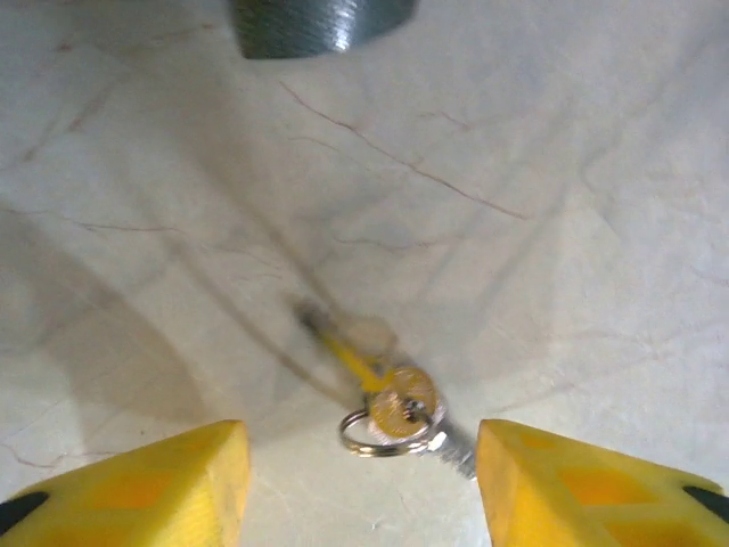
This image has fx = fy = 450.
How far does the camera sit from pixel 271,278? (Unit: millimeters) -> 90 millimeters
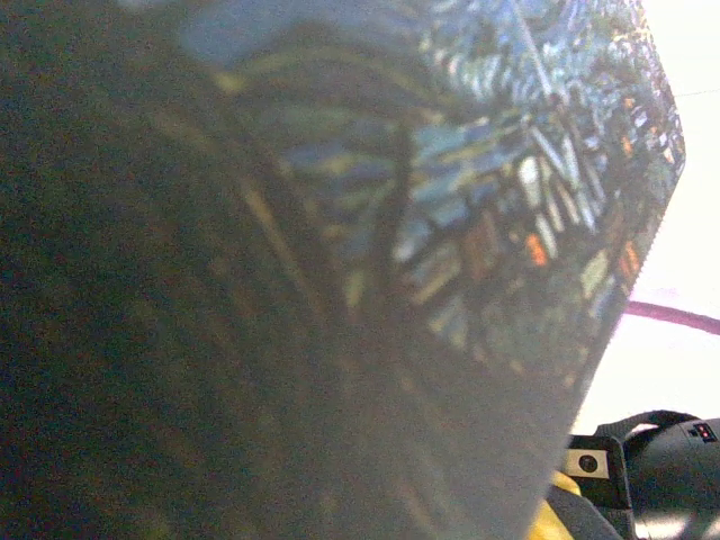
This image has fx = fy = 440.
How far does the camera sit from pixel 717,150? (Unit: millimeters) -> 655 millimeters
